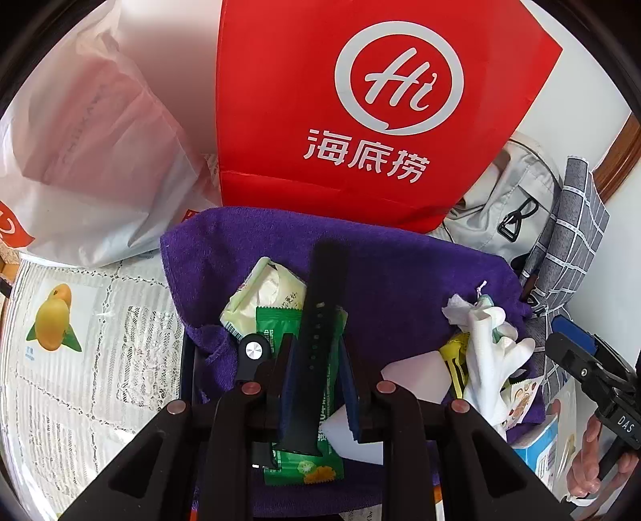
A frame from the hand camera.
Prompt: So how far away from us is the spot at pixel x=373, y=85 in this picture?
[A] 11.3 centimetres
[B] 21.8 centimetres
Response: A

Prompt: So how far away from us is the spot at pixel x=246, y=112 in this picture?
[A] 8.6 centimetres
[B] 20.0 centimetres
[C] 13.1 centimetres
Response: C

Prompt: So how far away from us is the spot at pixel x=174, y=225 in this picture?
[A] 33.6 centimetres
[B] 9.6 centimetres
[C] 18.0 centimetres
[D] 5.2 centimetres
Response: C

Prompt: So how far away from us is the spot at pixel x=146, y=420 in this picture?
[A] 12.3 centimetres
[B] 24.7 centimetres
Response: A

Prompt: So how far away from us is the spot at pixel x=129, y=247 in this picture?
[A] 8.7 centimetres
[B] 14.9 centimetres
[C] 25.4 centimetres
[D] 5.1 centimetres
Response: B

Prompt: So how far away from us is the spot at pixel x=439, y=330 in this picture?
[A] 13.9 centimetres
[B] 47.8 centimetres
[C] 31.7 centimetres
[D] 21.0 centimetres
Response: D

